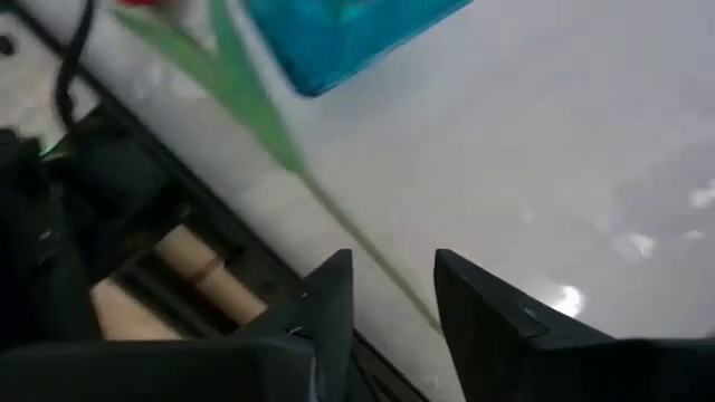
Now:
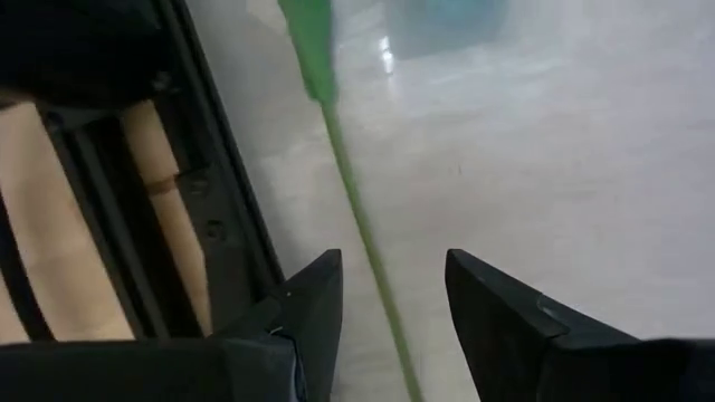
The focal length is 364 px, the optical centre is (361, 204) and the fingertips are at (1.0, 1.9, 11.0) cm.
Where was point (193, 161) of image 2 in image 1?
[232, 251]
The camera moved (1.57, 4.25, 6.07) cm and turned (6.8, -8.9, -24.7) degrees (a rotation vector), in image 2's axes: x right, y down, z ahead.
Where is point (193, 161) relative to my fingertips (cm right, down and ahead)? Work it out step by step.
Match in image 1: (232, 251)
Lens distortion: small
Corrected for the turn = (232, 251) rotated by (-6.8, 8.9, 24.7) degrees = (274, 246)
Shift in y = 246 − 161 = 85 px
Pixels from centre = 246 − 204 = 42 px
Depth = (focal length × move down − pixels from centre × move ahead) ÷ shift = (364 × 4.25 − 42 × 6.07) ÷ 85 = (1547 − 254.94) ÷ 85 = 1292.06 ÷ 85 = 15.2 cm
Right of the camera = (x − centre x) × depth ÷ focal length = (193 − 361) × 15.2 ÷ 364 = -7.0 cm
Down from the camera = (y − centre y) × depth ÷ focal length = (161 − 204) × 15.2 ÷ 364 = -1.8 cm
From the fingertips = (right, down, depth) − fingertips = (-7.0, -1.8, 15.2) − (1.0, 1.9, 11.0) = (-8.0, -3.7, 4.2) cm
Between the fingers? no
